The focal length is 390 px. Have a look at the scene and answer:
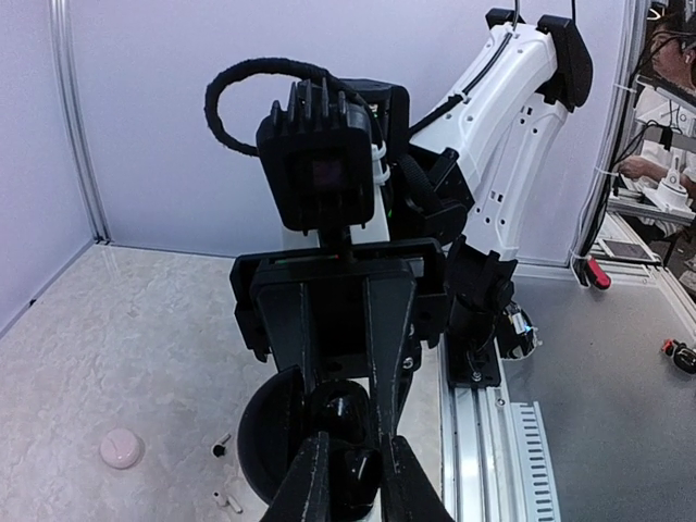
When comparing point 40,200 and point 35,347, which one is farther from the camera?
point 40,200

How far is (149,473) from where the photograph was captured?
332 millimetres

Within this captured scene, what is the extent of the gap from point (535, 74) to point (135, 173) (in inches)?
28.65

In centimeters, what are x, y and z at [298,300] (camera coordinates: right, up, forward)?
(-2.0, -1.5, 15.0)

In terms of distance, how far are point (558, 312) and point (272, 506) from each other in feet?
2.03

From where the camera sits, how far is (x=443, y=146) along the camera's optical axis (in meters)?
0.28

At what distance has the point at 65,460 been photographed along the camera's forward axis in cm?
32.1

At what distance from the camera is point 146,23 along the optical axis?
20.54 inches

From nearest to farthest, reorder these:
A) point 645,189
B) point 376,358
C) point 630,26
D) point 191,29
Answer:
point 376,358 < point 630,26 < point 191,29 < point 645,189

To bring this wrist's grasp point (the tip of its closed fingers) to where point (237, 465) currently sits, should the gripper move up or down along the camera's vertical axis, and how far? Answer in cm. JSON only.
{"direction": "down", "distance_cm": 16.5}

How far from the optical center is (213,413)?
409mm

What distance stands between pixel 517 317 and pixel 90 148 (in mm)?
878

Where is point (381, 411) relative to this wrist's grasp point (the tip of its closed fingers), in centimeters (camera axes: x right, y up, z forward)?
(0.9, 0.2, 2.5)

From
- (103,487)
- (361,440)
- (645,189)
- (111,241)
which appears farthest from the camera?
(645,189)

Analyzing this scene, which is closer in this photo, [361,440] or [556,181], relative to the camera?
[361,440]

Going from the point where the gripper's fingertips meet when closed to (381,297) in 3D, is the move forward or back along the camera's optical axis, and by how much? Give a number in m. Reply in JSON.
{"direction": "forward", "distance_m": 0.053}

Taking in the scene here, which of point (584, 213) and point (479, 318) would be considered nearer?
point (479, 318)

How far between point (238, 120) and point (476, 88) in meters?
0.45

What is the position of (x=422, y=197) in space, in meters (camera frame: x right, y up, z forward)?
(0.050, 0.044, 0.256)

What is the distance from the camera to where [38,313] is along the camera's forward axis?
51.9 centimetres

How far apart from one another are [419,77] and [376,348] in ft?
1.73

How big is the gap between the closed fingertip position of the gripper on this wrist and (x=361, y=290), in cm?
7.7

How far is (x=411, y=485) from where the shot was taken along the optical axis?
6.7cm

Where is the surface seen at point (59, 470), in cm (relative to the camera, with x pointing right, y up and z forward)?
(-33.5, -24.1, 30.8)

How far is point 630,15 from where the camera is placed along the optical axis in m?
0.40

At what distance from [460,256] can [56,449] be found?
0.55 m

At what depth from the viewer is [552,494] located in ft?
1.04
